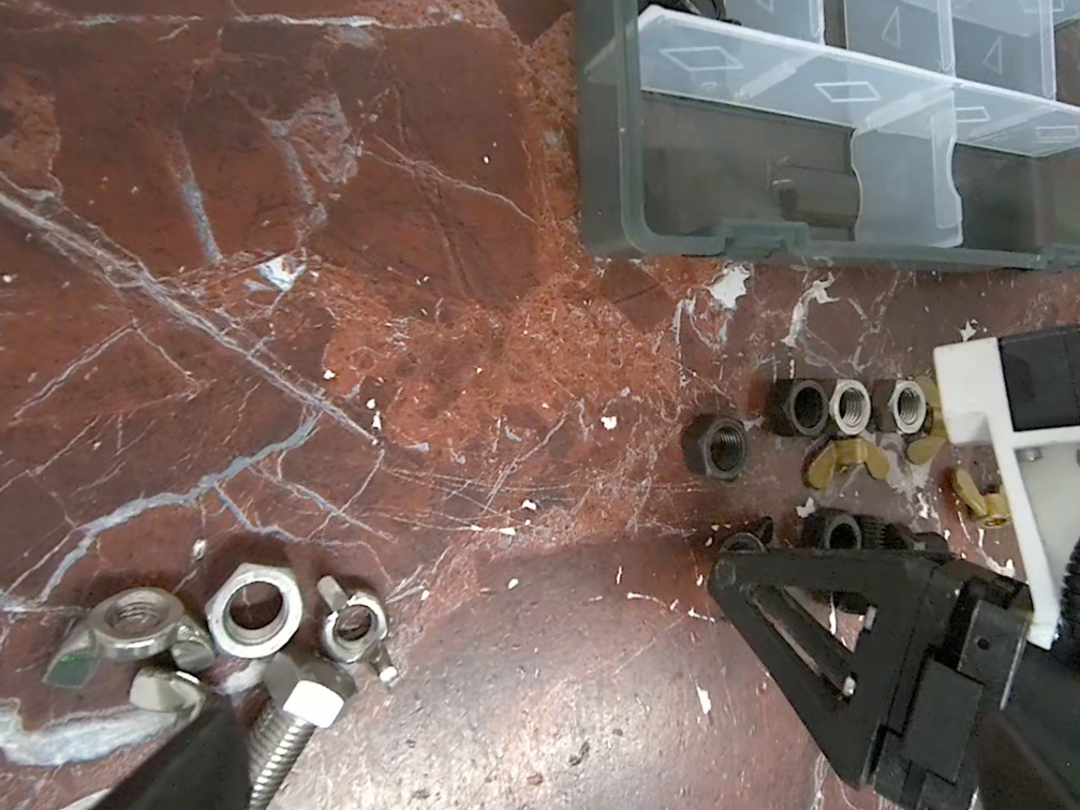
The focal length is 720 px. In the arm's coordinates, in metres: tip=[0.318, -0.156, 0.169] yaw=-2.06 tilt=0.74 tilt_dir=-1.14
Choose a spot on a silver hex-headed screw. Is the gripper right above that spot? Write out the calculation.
Silver hex-headed screw: pixel (291, 707)
Going straight down, the gripper lands at: (372, 561)
Error right in the image ≈ -0.026 m
Error up in the image ≈ -0.031 m
Image right, in the arm's axes = (cos(yaw), sin(yaw)) = (cos(-2.06), sin(-2.06)) = (-0.470, -0.883)
Image up, in the arm's axes = (-sin(yaw), cos(yaw)) = (0.883, -0.470)
Move = error right × image right + error up × image up = -0.026 × (-0.470, -0.883) + (-0.031) × (0.883, -0.470) = (-0.015, 0.038) m
Goal = tip + move = (0.318, -0.156) + (-0.015, 0.038) = (0.303, -0.118) m
Length of the move = √((-0.015)² + 0.038²) = 0.041 m
Lined up (within 0.02 m)? 0.041 ≥ 0.02, so no
